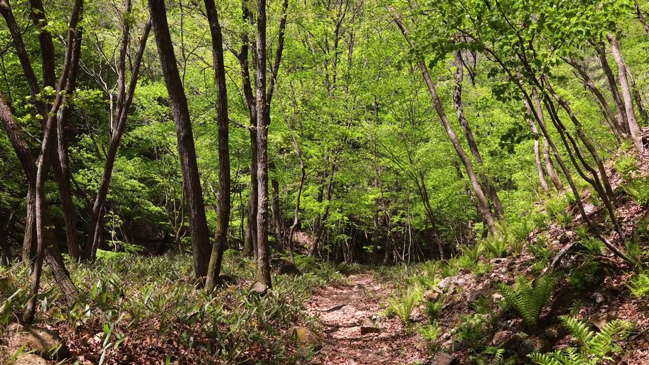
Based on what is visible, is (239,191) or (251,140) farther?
(239,191)

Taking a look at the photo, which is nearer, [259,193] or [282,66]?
[259,193]

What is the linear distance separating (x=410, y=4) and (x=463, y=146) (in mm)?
8324

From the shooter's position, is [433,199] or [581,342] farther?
[433,199]

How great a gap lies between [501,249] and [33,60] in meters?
19.3

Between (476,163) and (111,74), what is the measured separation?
19.0 m

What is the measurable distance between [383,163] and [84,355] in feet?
36.6

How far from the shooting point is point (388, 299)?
8.65m

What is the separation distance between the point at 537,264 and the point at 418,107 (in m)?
8.91

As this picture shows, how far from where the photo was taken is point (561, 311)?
4441 mm

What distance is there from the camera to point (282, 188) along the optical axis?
15.4 meters

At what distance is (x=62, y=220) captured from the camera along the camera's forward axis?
1638 centimetres

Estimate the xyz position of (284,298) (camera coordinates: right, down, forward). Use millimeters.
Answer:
(-790, 2310, 7160)

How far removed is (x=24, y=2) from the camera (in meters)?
7.45

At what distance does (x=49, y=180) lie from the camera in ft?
43.9

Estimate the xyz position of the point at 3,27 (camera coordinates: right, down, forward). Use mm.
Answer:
(-9605, -4654, 10805)

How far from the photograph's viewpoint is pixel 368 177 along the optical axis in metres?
15.3

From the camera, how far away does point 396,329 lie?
6.87 m

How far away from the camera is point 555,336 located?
408cm

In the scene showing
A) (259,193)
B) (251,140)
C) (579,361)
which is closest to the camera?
(579,361)

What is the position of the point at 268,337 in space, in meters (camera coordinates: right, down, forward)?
(-0.80, 2.21, 5.13)

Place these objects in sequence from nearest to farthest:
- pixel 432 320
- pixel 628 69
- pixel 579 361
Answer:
pixel 579 361 → pixel 432 320 → pixel 628 69

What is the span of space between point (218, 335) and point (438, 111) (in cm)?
764
